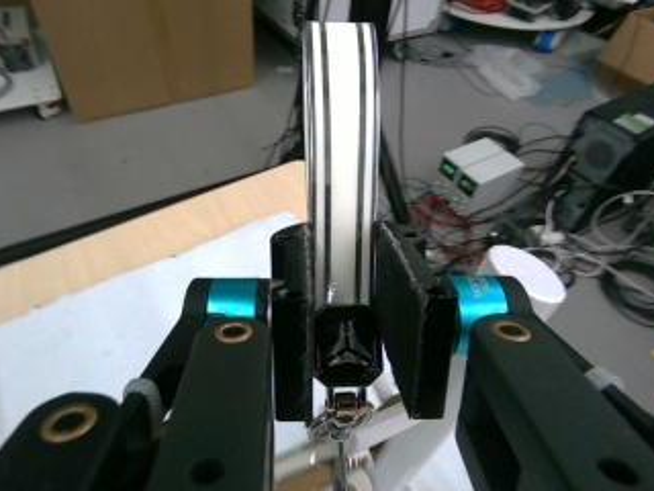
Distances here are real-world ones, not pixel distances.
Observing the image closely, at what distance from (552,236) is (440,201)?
0.347m

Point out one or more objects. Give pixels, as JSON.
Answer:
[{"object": "metal ring", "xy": [340, 420]}]

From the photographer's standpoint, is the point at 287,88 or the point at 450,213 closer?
the point at 450,213

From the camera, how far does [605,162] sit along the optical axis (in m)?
1.283

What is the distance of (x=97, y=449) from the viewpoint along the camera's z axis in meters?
0.048

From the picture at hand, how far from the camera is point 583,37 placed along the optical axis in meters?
2.529

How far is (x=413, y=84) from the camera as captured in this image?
2065mm

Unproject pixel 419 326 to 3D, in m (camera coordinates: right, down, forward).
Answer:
(0.016, 0.014, 0.077)

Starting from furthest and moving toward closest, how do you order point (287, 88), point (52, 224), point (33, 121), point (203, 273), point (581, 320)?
point (287, 88), point (33, 121), point (52, 224), point (581, 320), point (203, 273)

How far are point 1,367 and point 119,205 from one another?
1.157 m

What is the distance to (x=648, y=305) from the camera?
1.268 m

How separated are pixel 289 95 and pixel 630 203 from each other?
51.98 inches

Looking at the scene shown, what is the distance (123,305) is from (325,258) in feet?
1.122

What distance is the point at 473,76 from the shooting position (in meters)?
2.153

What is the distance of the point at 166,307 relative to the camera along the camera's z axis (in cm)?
39.2

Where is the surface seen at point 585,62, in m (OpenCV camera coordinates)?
(1.312, -0.933, 2.337)

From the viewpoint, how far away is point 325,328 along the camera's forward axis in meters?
0.106

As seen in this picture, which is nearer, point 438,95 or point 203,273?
point 203,273
